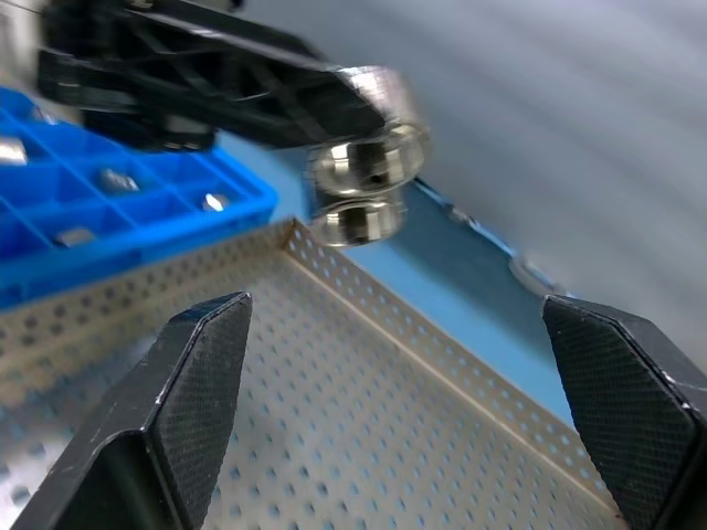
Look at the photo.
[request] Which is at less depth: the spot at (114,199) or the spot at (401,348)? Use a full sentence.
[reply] The spot at (114,199) and the spot at (401,348) differ in depth, and the closer of them is the spot at (114,199).
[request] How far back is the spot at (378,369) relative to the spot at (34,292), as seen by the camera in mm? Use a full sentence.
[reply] The front-to-back separation from the spot at (34,292) back to the spot at (378,369) is 125 mm.
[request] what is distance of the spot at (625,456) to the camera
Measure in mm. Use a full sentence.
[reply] The distance from the camera to the spot at (625,456) is 72 mm.
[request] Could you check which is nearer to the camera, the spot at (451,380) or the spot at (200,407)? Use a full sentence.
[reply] Out of the spot at (451,380) and the spot at (200,407), closest to the camera is the spot at (200,407).
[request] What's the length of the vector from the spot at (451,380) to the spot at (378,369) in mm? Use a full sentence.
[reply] Measured in 3D, the distance from the spot at (451,380) to the spot at (378,369) is 70 mm.
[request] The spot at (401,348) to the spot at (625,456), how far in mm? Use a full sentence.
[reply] The direct distance between the spot at (401,348) and the spot at (625,456) works out to 304 mm.
